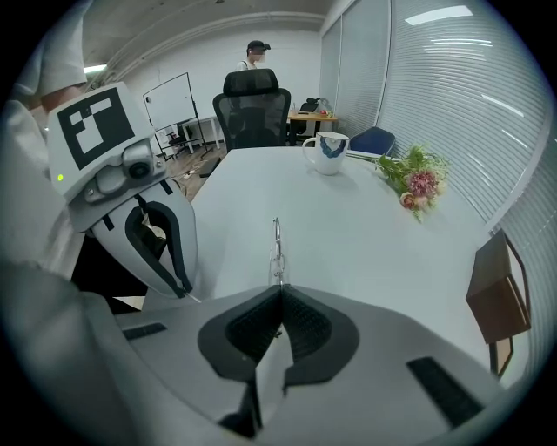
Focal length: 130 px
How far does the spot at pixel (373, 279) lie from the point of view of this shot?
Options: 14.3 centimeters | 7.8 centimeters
14.3 centimeters
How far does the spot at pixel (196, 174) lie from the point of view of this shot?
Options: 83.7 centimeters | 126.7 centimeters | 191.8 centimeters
191.8 centimeters
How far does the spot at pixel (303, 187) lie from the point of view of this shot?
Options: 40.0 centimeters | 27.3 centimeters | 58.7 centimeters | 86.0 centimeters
27.3 centimeters
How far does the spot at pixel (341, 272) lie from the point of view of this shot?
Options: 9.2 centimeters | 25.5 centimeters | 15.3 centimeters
15.3 centimeters
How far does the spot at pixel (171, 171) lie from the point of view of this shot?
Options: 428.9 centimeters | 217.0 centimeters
217.0 centimeters
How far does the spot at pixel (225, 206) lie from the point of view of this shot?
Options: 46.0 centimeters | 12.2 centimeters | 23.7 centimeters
23.7 centimeters
